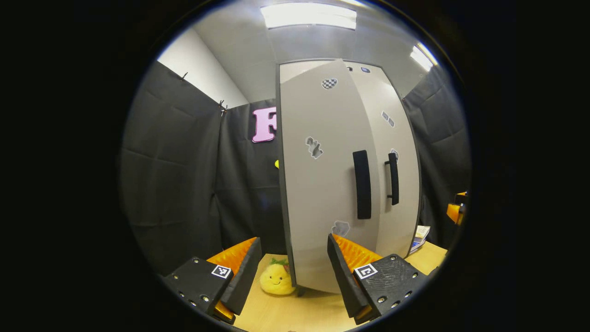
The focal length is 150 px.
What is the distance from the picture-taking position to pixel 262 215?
105.1cm

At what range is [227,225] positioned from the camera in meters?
1.080

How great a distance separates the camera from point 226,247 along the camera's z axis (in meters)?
1.046

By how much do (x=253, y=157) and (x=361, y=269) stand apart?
1.156m

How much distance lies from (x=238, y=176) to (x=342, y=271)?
1156 millimetres

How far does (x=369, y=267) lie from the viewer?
66mm

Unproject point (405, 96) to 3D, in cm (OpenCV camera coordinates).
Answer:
(130.6, -95.0, 113.3)

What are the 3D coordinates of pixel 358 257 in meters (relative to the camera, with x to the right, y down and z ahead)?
(0.054, 0.084, 0.091)

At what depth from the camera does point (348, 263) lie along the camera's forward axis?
0.280 feet

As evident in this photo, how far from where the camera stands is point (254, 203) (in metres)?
1.076

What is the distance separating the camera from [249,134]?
1.162m

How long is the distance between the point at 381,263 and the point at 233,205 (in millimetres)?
1199

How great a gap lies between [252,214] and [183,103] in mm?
1195

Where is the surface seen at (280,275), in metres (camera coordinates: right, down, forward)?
(-0.054, 0.526, 0.469)

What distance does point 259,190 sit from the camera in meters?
1.090

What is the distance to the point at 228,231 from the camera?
1069 mm
